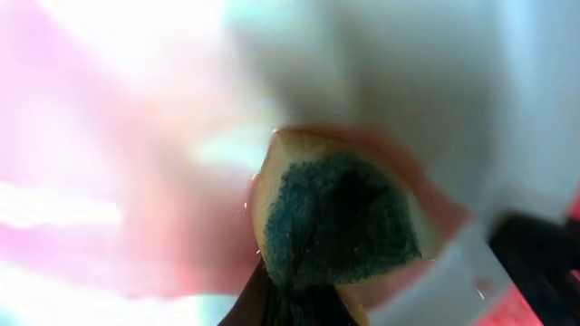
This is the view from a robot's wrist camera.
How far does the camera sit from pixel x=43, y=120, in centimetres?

6.6 cm

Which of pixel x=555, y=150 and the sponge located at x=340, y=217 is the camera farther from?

Pixel x=555, y=150

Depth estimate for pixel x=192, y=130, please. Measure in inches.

2.9 in

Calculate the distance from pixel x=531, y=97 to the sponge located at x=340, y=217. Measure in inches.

2.8 in

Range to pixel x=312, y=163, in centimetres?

7.3 cm

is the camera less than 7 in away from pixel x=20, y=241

Yes

